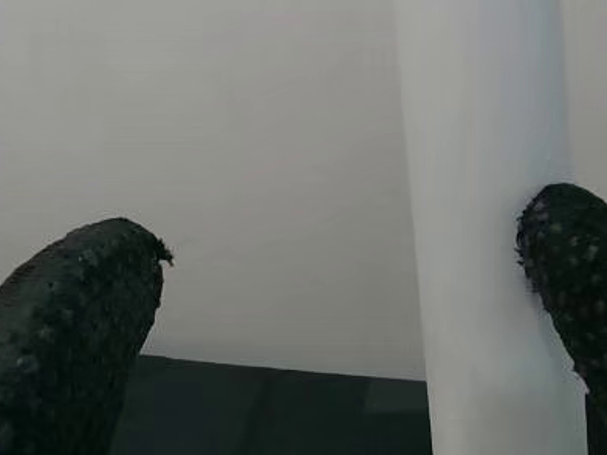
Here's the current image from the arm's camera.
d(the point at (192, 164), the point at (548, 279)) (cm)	39.8
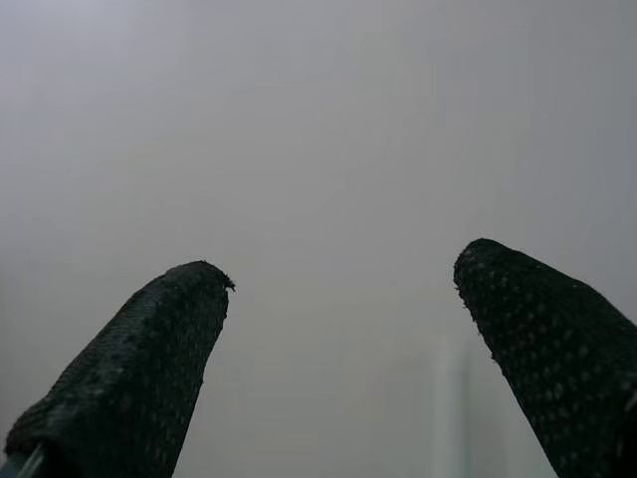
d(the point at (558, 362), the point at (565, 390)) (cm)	0.4
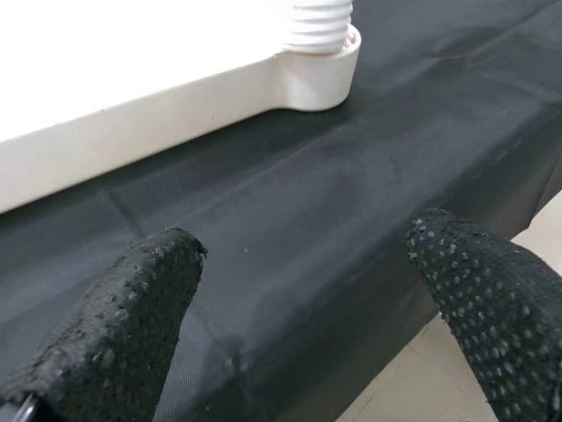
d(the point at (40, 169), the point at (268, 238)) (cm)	12.2
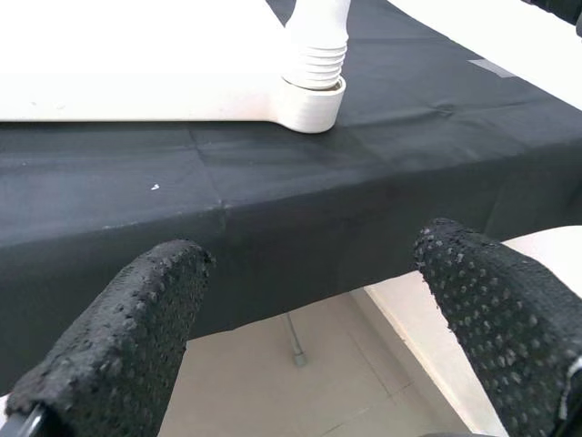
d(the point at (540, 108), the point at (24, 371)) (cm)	54.8
